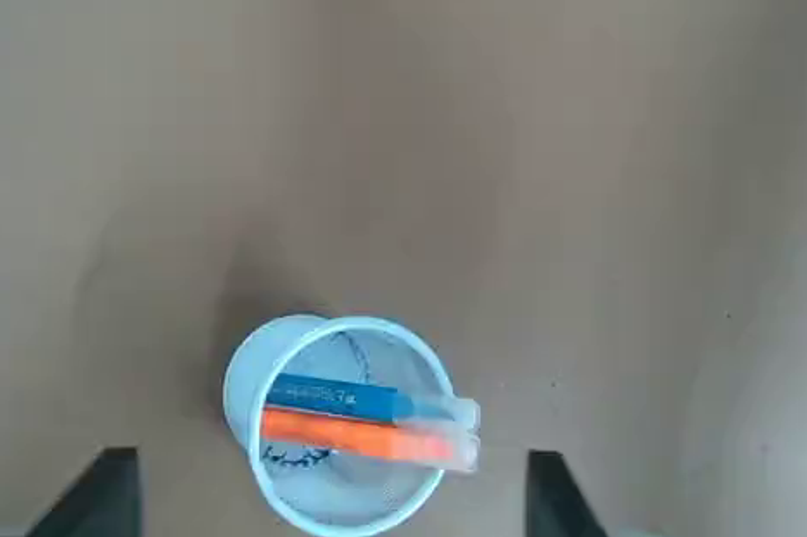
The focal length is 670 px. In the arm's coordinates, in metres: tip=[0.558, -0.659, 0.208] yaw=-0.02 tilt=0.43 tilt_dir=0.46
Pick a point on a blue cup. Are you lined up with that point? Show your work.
Blue cup: pixel (251, 389)
Going straight down, the gripper lands at: (246, 392)
Offset right in the image ≈ 0.005 m
Offset up in the image ≈ -0.001 m
Image right, in the arm's axes = (cos(yaw), sin(yaw)) = (cos(-0.02), sin(-0.02)) = (1.000, -0.020)
Image up, in the arm's axes = (-sin(yaw), cos(yaw)) = (0.020, 1.000)
Move = offset right × image right + offset up × image up = 0.005 × (1.000, -0.020) + (-0.001) × (0.020, 1.000) = (0.005, -0.001) m
Goal = tip + move = (0.558, -0.659) + (0.005, -0.001) = (0.563, -0.660) m
Length of the move = √(0.005² + (-0.001)²) = 0.005 m
Lined up (within 0.02 m)? 0.005 < 0.02, so yes
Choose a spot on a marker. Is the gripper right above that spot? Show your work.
Marker: pixel (336, 396)
Going straight down, the gripper lands at: (246, 392)
Offset right in the image ≈ 0.042 m
Offset up in the image ≈ -0.006 m
Image right, in the arm's axes = (cos(yaw), sin(yaw)) = (cos(-0.02), sin(-0.02)) = (1.000, -0.020)
Image up, in the arm's axes = (-sin(yaw), cos(yaw)) = (0.020, 1.000)
Move = offset right × image right + offset up × image up = 0.042 × (1.000, -0.020) + (-0.006) × (0.020, 1.000) = (0.042, -0.007) m
Goal = tip + move = (0.558, -0.659) + (0.042, -0.007) = (0.600, -0.666) m
Length of the move = √(0.042² + (-0.007)²) = 0.043 m
Lined up (within 0.02 m)? 0.043 ≥ 0.02, so no
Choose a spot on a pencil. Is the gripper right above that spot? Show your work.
Pencil: pixel (355, 437)
Going straight down, the gripper lands at: (246, 392)
Offset right in the image ≈ 0.044 m
Offset up in the image ≈ -0.020 m
Image right, in the arm's axes = (cos(yaw), sin(yaw)) = (cos(-0.02), sin(-0.02)) = (1.000, -0.020)
Image up, in the arm's axes = (-sin(yaw), cos(yaw)) = (0.020, 1.000)
Move = offset right × image right + offset up × image up = 0.044 × (1.000, -0.020) + (-0.020) × (0.020, 1.000) = (0.044, -0.021) m
Goal = tip + move = (0.558, -0.659) + (0.044, -0.021) = (0.602, -0.680) m
Length of the move = √(0.044² + (-0.021)²) = 0.049 m
Lined up (within 0.02 m)? 0.049 ≥ 0.02, so no
